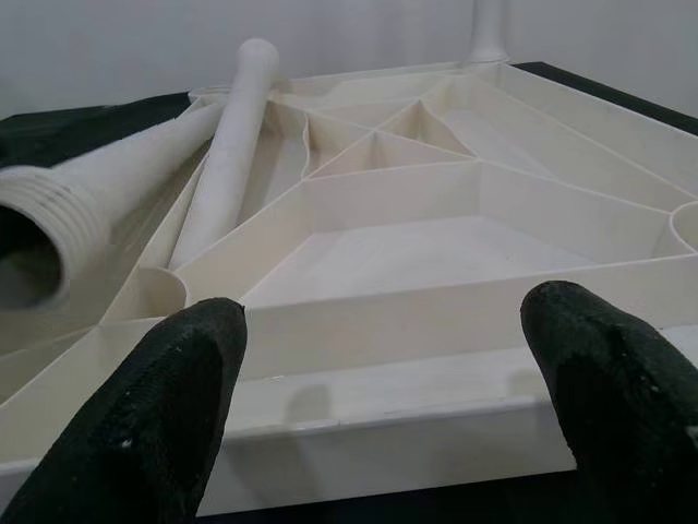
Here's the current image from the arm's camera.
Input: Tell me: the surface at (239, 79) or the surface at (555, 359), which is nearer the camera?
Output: The surface at (555, 359).
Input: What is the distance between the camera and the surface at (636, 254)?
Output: Approx. 18.3 centimetres.
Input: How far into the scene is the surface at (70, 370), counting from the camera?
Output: Approx. 13.8 centimetres.
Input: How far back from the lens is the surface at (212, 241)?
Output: Approx. 20.6 centimetres.
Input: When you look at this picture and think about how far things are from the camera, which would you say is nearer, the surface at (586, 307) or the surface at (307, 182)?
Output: The surface at (586, 307).
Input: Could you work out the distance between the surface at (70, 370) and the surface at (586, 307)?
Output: Approx. 14.6 centimetres.
